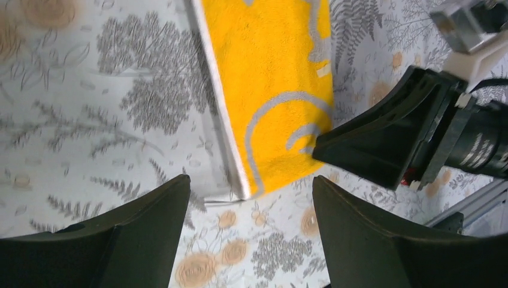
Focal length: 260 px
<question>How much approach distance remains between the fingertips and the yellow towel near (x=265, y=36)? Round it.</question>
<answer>13 cm</answer>
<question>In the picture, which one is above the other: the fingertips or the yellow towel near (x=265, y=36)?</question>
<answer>the yellow towel near (x=265, y=36)</answer>
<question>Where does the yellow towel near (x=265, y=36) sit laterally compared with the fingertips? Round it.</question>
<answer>1 cm right</answer>
